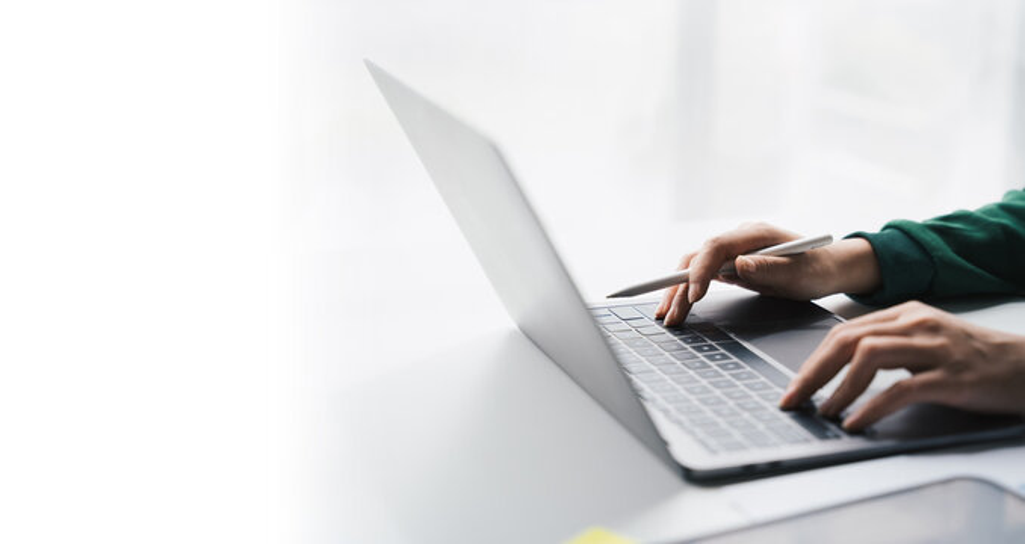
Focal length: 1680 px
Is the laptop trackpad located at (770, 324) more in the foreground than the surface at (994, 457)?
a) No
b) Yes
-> a
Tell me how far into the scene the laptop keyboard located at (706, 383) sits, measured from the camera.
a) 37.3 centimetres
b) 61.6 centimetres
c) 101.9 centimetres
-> c
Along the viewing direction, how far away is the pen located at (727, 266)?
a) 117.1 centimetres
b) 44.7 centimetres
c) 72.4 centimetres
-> a
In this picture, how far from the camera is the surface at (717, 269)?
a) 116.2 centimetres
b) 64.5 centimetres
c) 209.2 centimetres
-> a
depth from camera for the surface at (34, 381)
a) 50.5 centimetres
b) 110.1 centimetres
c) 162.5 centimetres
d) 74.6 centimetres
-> b
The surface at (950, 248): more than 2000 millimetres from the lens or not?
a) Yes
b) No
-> b
